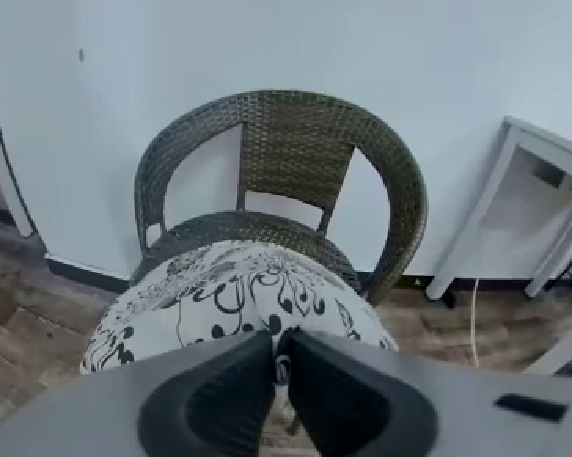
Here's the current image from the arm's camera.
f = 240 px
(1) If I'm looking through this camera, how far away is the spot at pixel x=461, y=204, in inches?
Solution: 28.6 inches
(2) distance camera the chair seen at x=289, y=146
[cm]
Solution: 55.6 centimeters
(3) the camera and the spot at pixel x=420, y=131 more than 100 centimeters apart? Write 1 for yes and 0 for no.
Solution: 0
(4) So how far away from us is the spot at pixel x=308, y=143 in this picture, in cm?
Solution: 54.5 centimeters
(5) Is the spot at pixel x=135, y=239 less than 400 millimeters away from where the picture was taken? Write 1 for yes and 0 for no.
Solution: 0
